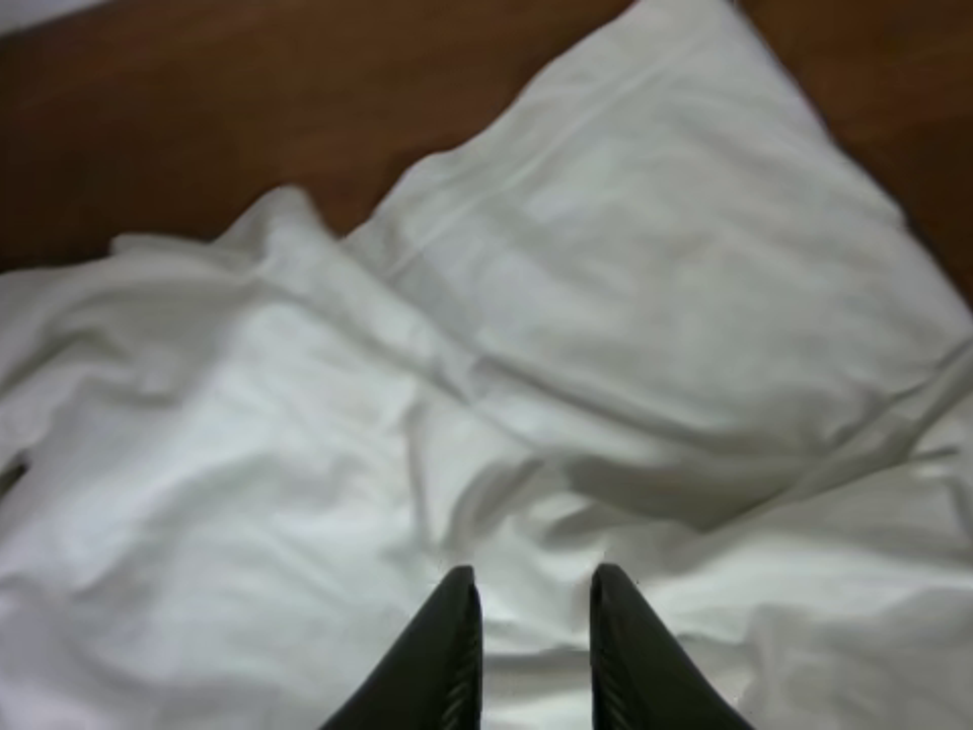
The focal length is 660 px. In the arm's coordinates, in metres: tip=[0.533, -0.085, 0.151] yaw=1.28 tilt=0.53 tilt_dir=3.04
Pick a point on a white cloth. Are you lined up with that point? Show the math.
White cloth: pixel (631, 357)
Spot straight below the gripper: (582, 483)
Gap right in the picture ≈ 0.018 m
Gap up in the picture ≈ 0.047 m
Picture right, in the arm's axes = (cos(yaw), sin(yaw)) = (cos(1.28), sin(1.28)) = (0.287, 0.958)
Picture up, in the arm's axes = (-sin(yaw), cos(yaw)) = (-0.958, 0.287)
Move = gap right × picture right + gap up × picture up = 0.018 × (0.287, 0.958) + 0.047 × (-0.958, 0.287) = (-0.040, 0.031) m
New position = tip + move = (0.533, -0.085) + (-0.040, 0.031) = (0.493, -0.054) m
Distance to move = √((-0.040)² + 0.031²) = 0.051 m
Lined up (within 0.02 m)? 0.051 ≥ 0.02, so no
